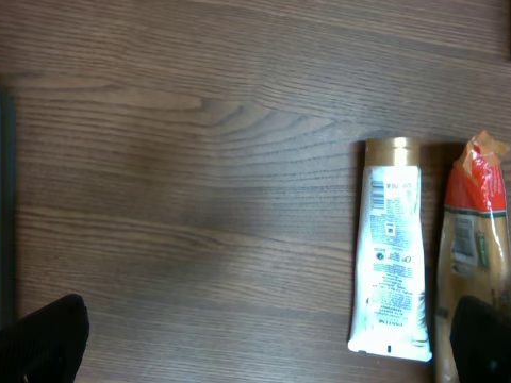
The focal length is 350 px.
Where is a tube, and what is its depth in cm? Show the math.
Location: (389, 334)
Opposite edges: (377, 140), (390, 355)
Size in the image = sqrt((390 - 377)**2 + (355 - 140)**2) = 215 px
True size ~ 20.4 cm
Depth = focal length * true size / size in the image = 350 * 20.4 / 215 = 33.2 cm
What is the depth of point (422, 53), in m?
0.34
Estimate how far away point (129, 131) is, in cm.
32.2
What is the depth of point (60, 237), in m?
0.32
